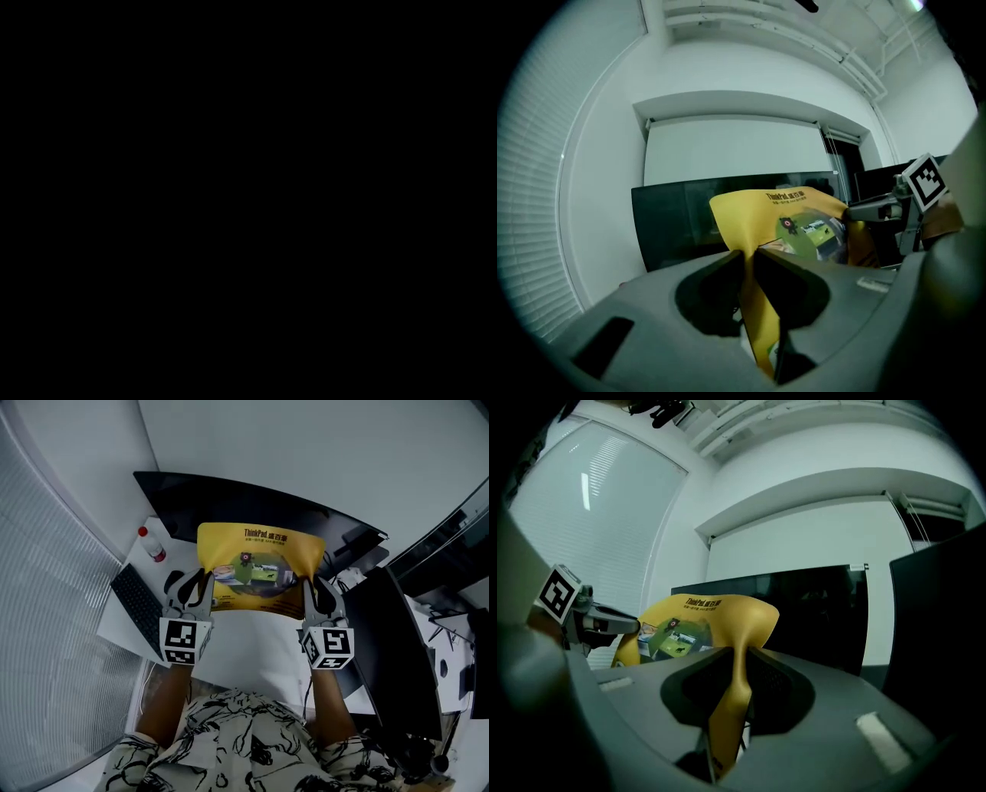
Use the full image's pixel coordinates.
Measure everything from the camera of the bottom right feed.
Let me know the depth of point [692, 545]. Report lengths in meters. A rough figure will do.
That's 0.82 m.
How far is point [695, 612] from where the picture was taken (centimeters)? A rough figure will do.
I'd say 18 cm.
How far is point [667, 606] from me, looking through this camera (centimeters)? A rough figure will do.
Roughly 20 cm from the viewpoint.
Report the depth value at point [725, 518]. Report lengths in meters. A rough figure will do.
Estimated at 0.72 m.
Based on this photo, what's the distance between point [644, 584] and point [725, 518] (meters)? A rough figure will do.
About 0.68 m.
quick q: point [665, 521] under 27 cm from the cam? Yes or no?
no
